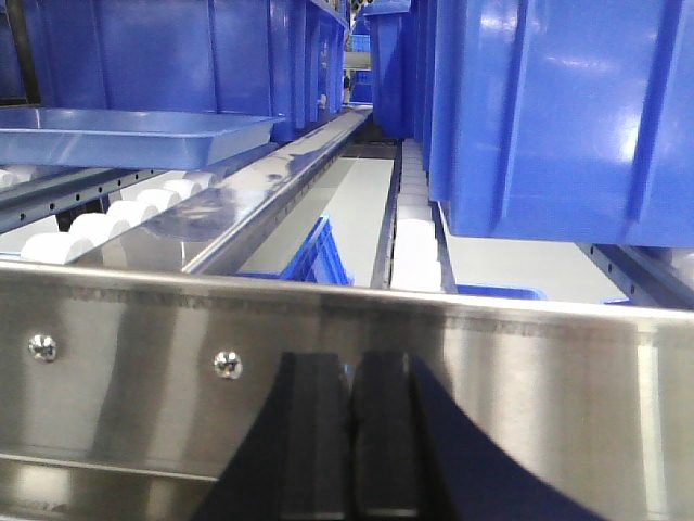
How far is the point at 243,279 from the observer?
17.9 centimetres

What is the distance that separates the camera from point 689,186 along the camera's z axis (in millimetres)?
262

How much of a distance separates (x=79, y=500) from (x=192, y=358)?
0.082 metres

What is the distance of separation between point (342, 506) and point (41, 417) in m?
0.159

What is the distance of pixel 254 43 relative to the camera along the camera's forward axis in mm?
614

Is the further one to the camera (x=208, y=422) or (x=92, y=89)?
(x=92, y=89)

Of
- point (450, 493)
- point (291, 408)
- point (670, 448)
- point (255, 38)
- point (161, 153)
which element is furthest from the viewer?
point (255, 38)

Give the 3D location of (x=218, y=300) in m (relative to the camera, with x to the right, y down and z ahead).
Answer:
(-0.042, 0.019, 0.178)

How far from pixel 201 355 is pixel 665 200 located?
0.751 feet

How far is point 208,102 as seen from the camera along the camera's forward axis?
64.2 centimetres

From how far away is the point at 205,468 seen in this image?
19.1 cm

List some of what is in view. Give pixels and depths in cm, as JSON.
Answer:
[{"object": "steel rail", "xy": [521, 380], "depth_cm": 17.1}]

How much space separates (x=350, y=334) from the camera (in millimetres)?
175

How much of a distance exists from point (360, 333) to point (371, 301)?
1.2 cm

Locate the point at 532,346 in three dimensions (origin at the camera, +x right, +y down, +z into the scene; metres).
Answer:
(0.059, 0.033, 0.169)

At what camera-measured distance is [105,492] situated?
204 mm

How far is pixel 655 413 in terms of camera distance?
0.170 meters

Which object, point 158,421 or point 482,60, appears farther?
point 482,60
